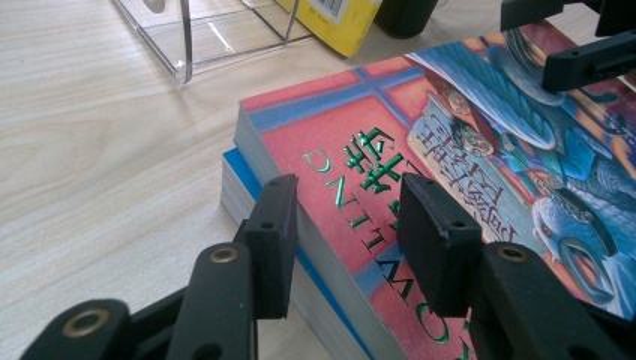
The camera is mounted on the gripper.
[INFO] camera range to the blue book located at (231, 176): 12.9 centimeters
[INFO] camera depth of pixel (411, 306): 9.5 centimeters
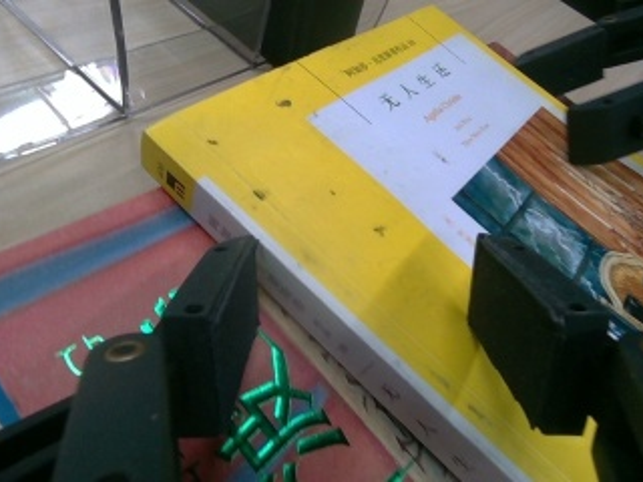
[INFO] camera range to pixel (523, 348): 7.4 centimeters
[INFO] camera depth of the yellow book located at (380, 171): 12.3 centimeters
